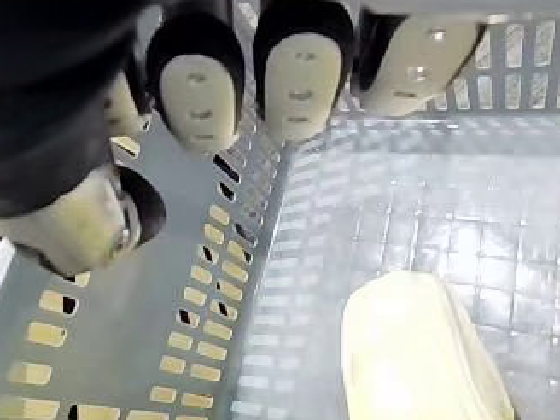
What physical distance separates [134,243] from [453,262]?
245 mm

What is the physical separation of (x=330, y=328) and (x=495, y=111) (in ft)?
0.535

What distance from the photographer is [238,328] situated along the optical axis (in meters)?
0.325

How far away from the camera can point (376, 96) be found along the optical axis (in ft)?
0.329

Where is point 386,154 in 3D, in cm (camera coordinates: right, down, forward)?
(6.9, -3.7, 34.7)

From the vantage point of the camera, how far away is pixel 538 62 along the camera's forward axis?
291mm

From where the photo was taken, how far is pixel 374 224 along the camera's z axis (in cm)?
33.7

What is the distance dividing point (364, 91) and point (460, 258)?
236 mm

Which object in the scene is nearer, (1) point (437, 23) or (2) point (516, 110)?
(1) point (437, 23)

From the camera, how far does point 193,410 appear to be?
29.5 cm

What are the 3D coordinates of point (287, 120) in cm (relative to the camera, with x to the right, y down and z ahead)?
(0.2, -1.8, 10.4)

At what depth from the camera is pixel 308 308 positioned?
12.90 inches

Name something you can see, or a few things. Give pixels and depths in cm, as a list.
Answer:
- basket (178, 408): 28.3 cm

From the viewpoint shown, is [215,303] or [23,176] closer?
[23,176]

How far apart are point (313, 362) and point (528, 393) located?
0.346ft

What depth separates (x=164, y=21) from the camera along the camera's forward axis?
0.090m

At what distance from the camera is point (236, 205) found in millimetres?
321
